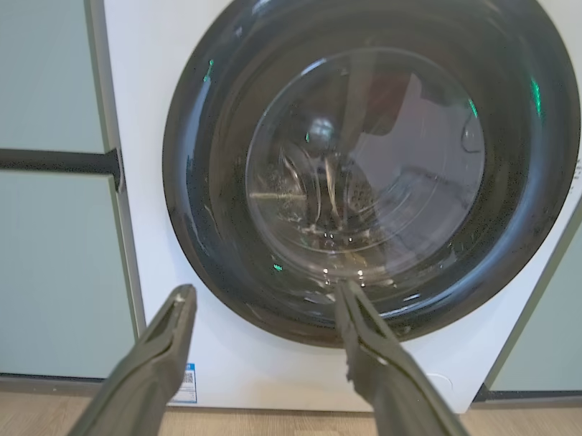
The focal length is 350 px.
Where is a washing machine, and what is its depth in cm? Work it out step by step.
Location: (364, 137)
Opposite edges: (128, 206), (575, 206)
Size in pixels = 575 - 128 = 447 px
True size ≈ 60.1 cm
Distance = focal length × true size / size in pixels = 350 × 60.1 / 447 = 47.1 cm
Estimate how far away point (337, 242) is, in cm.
51.4
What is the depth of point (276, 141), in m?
0.436
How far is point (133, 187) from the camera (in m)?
0.443
